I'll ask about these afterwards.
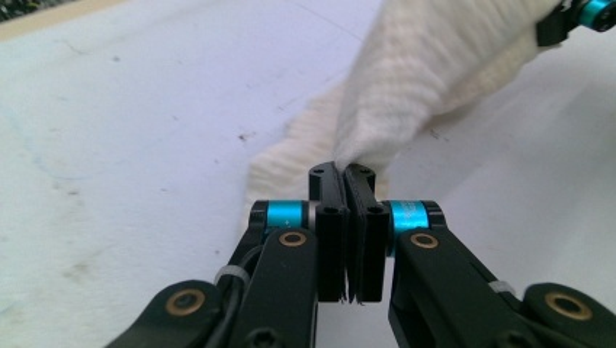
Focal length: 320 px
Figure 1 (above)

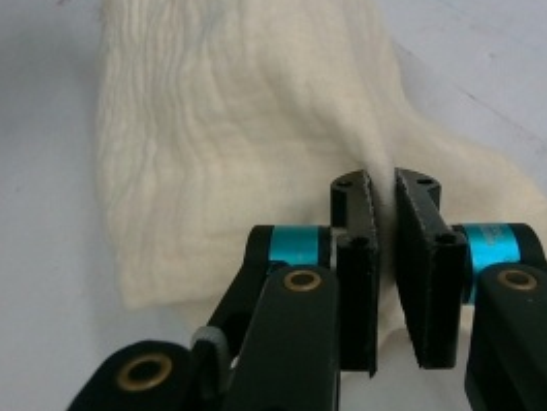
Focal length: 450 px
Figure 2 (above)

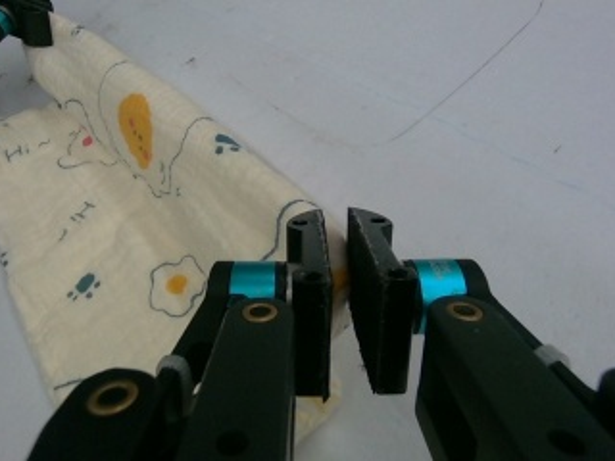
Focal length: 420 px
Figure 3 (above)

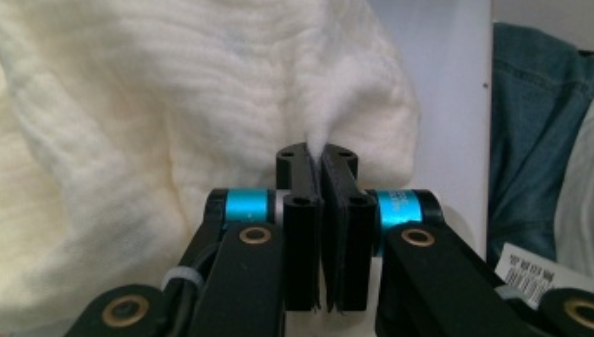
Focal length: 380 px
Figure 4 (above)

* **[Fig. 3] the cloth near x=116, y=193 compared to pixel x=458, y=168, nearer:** pixel x=458, y=168
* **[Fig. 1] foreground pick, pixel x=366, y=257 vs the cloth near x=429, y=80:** pixel x=366, y=257
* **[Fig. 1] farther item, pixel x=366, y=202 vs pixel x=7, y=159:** pixel x=7, y=159
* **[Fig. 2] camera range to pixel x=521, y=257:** 7.4 cm
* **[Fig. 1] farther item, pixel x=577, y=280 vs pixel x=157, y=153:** pixel x=157, y=153
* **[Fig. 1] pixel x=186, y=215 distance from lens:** 19.7 cm
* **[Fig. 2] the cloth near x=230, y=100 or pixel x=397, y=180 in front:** pixel x=397, y=180
